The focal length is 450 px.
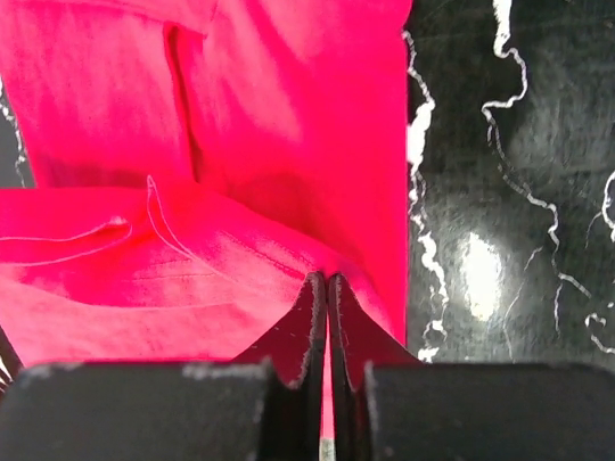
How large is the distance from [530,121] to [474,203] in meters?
0.042

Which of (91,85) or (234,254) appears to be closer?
(234,254)

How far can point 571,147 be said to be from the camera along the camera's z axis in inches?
6.94

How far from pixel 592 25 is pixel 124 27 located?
198mm

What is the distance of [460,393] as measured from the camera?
32 mm

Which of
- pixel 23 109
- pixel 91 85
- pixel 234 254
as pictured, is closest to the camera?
pixel 234 254

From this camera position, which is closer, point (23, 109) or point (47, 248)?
point (47, 248)

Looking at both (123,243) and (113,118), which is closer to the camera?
(123,243)

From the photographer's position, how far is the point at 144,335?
0.234 m

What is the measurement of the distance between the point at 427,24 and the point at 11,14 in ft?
0.654

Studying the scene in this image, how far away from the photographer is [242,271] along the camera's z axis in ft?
0.613

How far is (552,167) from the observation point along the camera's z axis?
7.15 inches

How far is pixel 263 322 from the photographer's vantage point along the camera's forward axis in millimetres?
208

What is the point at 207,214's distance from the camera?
19.2 centimetres

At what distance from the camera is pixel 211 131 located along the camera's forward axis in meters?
0.215

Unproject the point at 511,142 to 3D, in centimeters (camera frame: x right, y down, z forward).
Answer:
(8.7, -3.7, 18.3)

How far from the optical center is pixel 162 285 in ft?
0.690

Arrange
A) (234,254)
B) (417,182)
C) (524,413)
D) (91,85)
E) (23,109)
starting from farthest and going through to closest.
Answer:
(23,109)
(91,85)
(417,182)
(234,254)
(524,413)

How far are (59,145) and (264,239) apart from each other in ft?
0.472

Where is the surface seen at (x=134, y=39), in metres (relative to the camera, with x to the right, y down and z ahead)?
(-0.079, -0.088, 0.208)

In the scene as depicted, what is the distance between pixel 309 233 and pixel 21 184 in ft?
0.643

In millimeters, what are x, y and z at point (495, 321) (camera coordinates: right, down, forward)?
(94, 45, 216)

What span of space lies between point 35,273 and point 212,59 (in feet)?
0.421
